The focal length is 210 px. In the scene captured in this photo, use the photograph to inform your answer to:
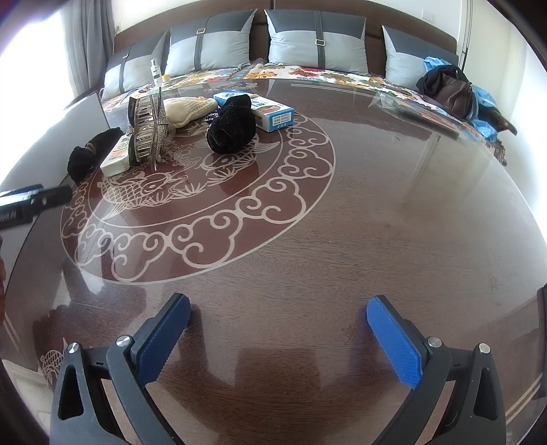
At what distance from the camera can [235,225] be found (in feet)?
0.48

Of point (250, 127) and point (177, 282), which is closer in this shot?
point (177, 282)

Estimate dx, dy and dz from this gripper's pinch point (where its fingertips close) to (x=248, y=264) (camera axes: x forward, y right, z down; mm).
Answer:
(0, -19, -18)

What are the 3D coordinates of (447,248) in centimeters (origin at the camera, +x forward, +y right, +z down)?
(13.4, 14.3, 1.1)

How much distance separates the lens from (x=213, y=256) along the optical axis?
133 mm

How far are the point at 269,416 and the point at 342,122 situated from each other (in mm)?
320

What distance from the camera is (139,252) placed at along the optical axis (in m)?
0.13

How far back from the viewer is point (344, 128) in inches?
9.47

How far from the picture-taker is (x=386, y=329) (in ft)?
0.27

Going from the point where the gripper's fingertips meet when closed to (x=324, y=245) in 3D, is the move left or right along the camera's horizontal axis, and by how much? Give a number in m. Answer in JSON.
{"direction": "right", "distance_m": 0.030}

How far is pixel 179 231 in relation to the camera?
0.14 meters

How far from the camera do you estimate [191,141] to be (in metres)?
0.22

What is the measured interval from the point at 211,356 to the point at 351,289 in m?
0.09

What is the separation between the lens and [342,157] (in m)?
0.20

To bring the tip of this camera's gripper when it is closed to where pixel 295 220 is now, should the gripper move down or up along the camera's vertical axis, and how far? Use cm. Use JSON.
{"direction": "up", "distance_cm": 4.6}

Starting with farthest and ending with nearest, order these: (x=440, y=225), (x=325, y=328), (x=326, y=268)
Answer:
(x=440, y=225)
(x=326, y=268)
(x=325, y=328)

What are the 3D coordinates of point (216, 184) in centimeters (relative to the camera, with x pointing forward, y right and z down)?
(17.3, -5.2, -4.4)

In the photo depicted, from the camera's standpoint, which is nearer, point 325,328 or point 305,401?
point 305,401

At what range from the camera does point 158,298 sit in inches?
4.49

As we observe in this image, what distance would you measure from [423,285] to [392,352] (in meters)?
0.07

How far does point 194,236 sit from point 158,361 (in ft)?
0.30

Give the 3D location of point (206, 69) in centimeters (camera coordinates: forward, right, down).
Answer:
(86.9, -39.7, -93.4)

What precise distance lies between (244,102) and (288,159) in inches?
3.55

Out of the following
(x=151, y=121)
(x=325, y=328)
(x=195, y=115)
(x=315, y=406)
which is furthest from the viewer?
(x=195, y=115)

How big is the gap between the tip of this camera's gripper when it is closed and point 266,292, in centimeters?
1.3

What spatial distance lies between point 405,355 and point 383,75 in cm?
144.6

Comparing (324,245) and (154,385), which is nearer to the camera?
(154,385)
